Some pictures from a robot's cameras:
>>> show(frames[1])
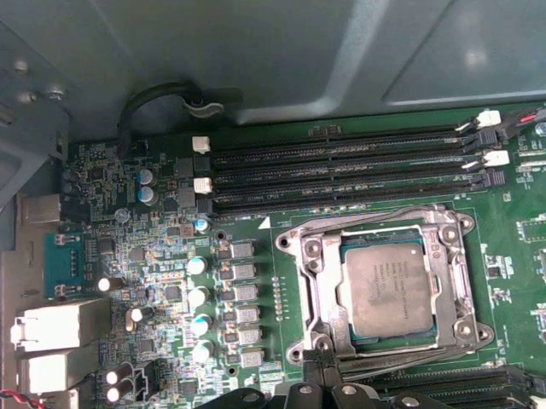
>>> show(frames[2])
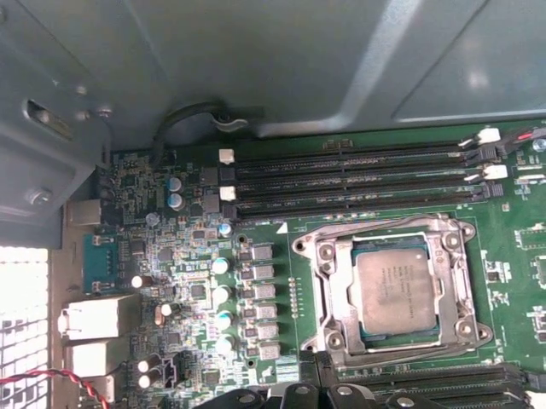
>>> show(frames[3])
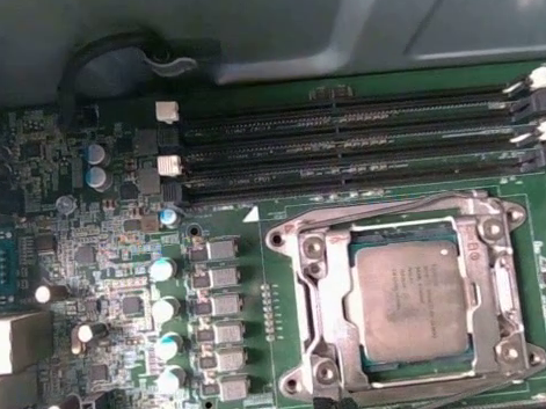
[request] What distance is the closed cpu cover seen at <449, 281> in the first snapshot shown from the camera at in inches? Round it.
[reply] 6 in.
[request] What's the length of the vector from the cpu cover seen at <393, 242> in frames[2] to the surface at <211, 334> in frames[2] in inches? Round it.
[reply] 4 in.
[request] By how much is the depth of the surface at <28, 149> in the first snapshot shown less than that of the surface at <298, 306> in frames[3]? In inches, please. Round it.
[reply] 2 in.
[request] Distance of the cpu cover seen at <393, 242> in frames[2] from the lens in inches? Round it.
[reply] 7 in.
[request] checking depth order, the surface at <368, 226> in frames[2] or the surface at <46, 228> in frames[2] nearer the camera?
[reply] The surface at <46, 228> in frames[2].
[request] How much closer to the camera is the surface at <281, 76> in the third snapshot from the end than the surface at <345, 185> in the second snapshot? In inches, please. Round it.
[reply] 2 in.
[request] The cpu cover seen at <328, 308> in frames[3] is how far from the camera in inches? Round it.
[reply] 7 in.
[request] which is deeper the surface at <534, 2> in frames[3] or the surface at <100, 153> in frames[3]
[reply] The surface at <100, 153> in frames[3].
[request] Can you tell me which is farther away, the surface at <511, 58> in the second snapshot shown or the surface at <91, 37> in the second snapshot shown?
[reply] The surface at <511, 58> in the second snapshot shown.
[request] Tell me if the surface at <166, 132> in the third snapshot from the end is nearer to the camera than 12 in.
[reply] Yes.
